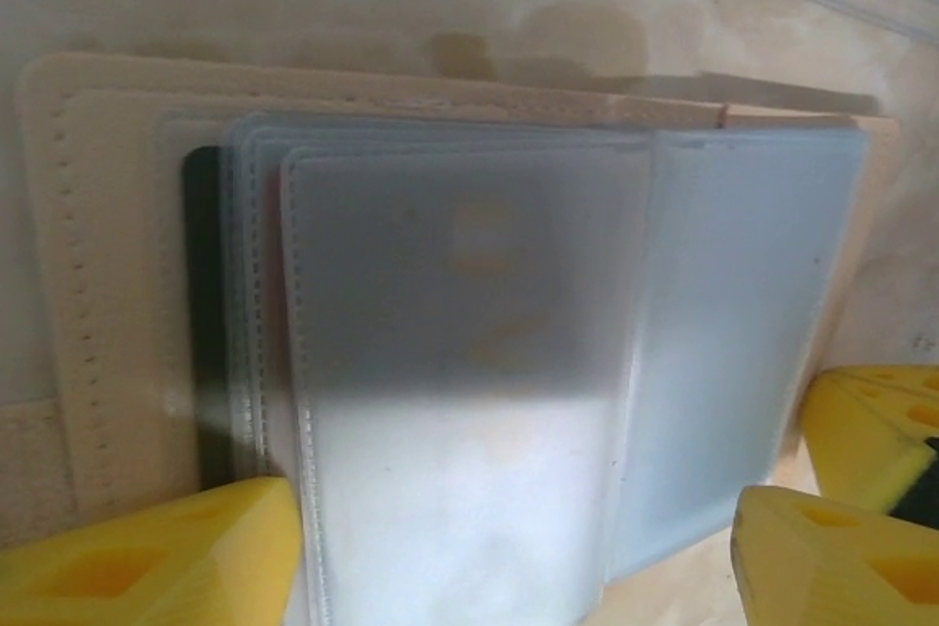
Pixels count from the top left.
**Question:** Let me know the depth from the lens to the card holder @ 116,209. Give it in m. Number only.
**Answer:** 0.077

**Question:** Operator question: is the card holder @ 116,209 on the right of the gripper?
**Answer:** No.

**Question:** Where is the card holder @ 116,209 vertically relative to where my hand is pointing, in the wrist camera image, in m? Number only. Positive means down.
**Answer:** -0.046

